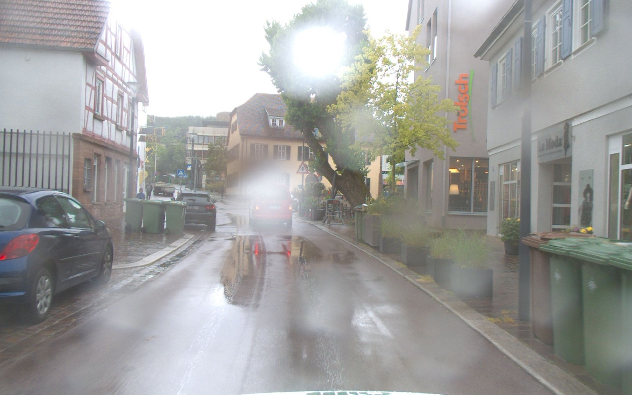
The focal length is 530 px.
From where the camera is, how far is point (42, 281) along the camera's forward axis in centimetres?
621

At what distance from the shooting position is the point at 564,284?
4923mm

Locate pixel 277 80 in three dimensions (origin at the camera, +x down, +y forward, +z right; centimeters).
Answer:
(-543, 2659, -217)

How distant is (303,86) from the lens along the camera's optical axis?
22.8m

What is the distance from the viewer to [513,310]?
6799 mm

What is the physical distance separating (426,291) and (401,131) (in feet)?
22.5

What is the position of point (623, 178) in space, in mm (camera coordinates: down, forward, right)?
(-319, 11115, 6317)

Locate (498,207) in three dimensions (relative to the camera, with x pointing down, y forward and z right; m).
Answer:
(0.39, 17.04, 5.70)

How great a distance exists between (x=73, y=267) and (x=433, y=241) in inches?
235

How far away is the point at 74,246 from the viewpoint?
6834 millimetres

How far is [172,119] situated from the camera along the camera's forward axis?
1873 inches

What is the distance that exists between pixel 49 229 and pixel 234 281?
379 centimetres

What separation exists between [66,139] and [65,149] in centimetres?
32

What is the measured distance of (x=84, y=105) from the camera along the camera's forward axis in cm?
1836

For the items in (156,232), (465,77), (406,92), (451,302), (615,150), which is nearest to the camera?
(451,302)

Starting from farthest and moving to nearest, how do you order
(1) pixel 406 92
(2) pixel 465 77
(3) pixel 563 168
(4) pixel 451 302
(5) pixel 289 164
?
(5) pixel 289 164 > (2) pixel 465 77 > (1) pixel 406 92 > (3) pixel 563 168 > (4) pixel 451 302

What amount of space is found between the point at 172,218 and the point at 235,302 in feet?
36.8

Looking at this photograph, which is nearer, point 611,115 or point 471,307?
point 471,307

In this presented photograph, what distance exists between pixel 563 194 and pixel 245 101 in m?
54.4

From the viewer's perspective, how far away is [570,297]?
15.8 ft

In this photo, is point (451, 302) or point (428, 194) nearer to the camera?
point (451, 302)

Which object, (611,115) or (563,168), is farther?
(563,168)

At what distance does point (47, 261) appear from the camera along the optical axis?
5.95m
